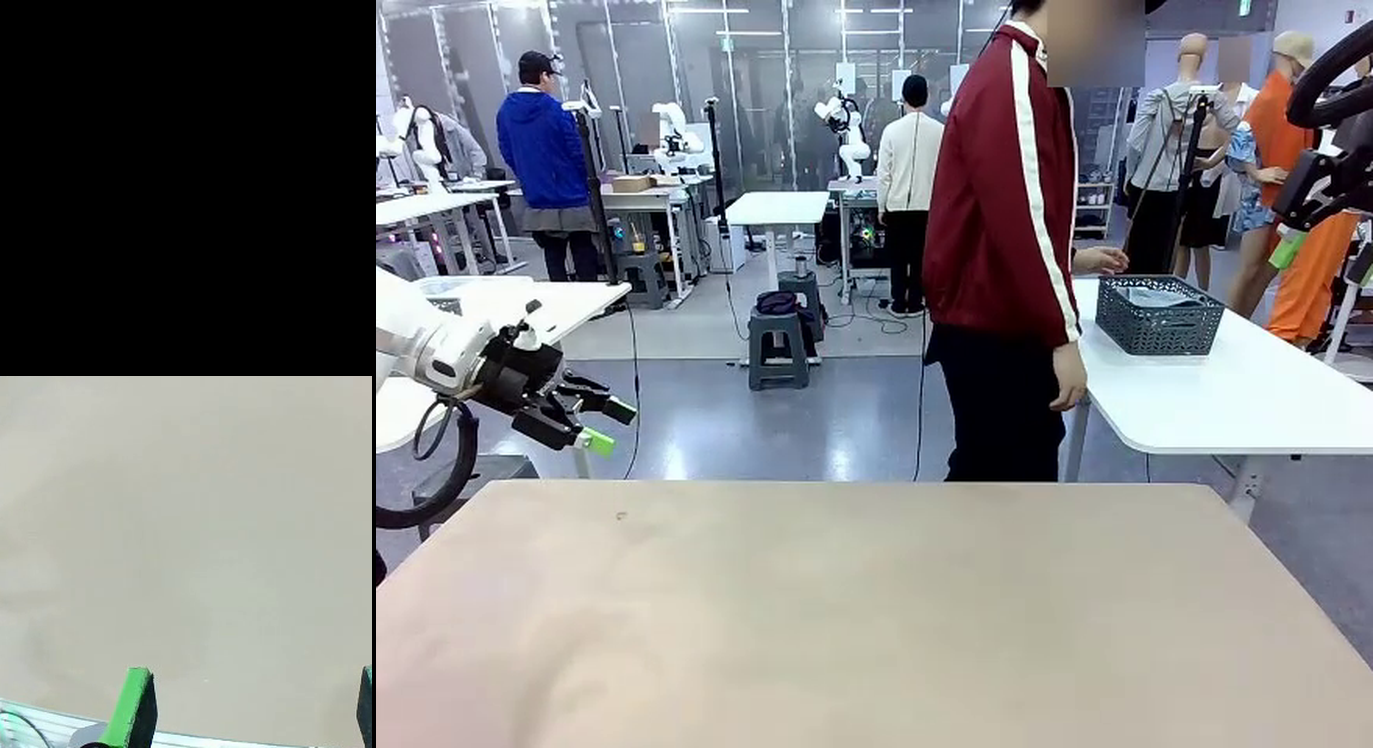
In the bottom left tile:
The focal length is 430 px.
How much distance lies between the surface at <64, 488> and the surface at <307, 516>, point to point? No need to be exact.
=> That's roughly 36 centimetres.
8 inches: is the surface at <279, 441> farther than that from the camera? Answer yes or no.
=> Yes
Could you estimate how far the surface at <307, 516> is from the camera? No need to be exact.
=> 53 centimetres.
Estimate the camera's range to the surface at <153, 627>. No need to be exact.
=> I'd say 64 centimetres.
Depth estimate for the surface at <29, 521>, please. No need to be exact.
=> Somewhere near 67 centimetres.
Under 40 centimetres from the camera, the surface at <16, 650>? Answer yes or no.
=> No
